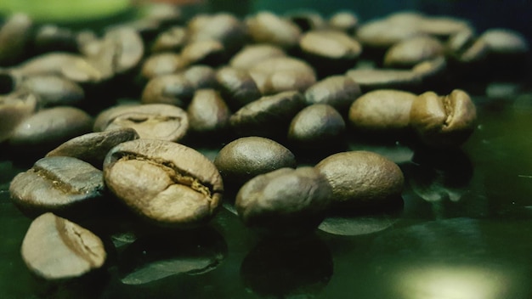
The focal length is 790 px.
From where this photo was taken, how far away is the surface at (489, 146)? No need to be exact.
9 centimetres
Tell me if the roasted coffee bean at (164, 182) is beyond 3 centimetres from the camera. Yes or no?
yes
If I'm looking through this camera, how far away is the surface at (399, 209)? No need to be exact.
8 centimetres
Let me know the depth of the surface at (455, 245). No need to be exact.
7 centimetres
